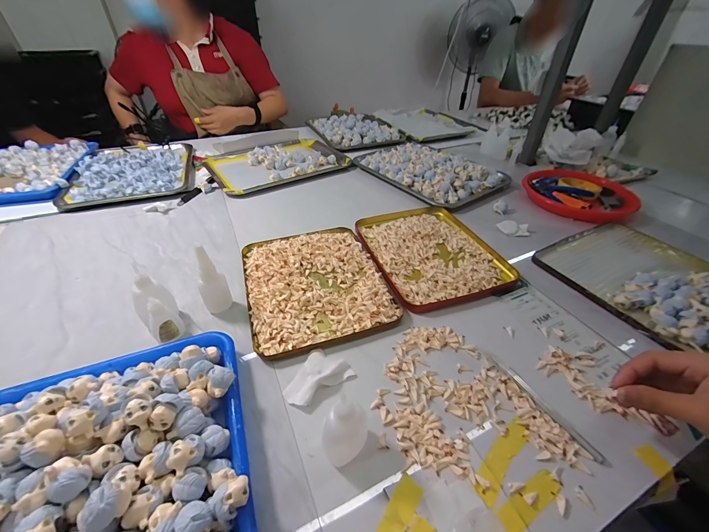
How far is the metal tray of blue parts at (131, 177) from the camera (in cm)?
77.3
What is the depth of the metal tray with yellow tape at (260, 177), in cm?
83.1
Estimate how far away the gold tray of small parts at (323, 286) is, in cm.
46.3
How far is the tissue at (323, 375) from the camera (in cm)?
34.5
